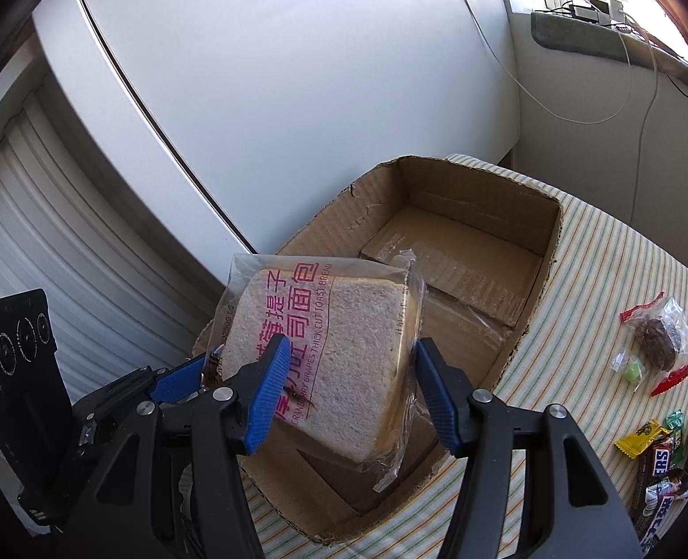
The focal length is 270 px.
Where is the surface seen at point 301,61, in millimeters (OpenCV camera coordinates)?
(-37, -182, 173)

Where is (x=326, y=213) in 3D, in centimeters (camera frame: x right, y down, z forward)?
(-1.5, -5.6, 22.8)

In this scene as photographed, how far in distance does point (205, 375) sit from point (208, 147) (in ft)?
0.536

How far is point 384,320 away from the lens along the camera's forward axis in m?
0.110

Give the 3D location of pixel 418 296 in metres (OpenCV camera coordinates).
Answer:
(0.033, 0.008, 0.119)

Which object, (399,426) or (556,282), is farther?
(556,282)

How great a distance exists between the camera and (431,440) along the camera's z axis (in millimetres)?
145

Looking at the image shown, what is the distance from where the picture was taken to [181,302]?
348 millimetres

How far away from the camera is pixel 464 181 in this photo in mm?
208

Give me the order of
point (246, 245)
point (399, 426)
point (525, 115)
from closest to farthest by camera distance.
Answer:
point (399, 426), point (246, 245), point (525, 115)

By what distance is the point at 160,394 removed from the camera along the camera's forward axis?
0.127 metres

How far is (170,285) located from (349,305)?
1.053ft

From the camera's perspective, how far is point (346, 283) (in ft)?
0.399

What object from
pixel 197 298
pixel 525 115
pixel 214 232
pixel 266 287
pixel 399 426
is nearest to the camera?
pixel 399 426

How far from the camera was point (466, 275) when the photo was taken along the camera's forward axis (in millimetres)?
208

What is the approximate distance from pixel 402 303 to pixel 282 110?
186 mm

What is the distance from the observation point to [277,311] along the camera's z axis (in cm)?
13.6

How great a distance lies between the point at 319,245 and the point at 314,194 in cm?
5.9

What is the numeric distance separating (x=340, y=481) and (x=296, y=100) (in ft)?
0.960

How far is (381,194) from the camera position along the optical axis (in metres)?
0.255

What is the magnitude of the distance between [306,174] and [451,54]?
269mm

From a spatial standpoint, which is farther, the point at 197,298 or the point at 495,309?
the point at 197,298

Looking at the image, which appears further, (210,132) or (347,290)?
(210,132)
